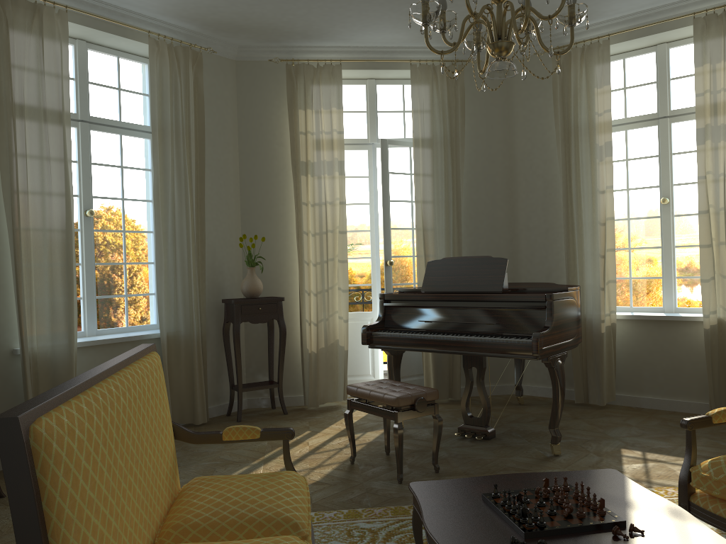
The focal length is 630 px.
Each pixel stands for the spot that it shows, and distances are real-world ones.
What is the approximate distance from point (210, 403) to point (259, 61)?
134 inches

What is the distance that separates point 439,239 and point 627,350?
6.77ft

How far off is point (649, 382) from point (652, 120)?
2.49 meters

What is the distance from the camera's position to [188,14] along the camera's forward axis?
5406 millimetres

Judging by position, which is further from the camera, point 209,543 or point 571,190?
point 571,190

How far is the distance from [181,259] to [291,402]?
6.09 feet

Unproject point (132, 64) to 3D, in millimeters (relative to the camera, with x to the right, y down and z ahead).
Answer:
(-2113, -1905, 5757)

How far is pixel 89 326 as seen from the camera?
5.36m

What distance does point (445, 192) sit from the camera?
6.37m

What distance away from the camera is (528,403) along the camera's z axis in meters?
6.14

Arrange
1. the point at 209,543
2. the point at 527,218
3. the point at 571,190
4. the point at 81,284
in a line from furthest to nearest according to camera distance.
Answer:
the point at 527,218 → the point at 571,190 → the point at 81,284 → the point at 209,543

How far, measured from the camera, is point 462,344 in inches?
178

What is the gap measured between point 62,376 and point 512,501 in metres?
3.68

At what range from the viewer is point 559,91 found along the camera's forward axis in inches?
237

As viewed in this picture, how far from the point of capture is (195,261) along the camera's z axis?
18.5 feet

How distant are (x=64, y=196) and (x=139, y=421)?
3.22 m

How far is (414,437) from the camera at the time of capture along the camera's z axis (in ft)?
16.6

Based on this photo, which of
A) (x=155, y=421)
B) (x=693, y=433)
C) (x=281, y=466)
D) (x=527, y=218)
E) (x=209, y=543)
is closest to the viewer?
(x=209, y=543)

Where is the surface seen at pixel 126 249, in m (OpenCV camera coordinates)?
(-2.13, -0.20, 5.67)

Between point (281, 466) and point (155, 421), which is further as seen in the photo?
point (281, 466)

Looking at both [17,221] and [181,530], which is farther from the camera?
[17,221]

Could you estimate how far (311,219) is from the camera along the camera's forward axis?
617 cm

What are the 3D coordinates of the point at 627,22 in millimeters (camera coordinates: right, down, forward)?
(2426, -2289, 5760)
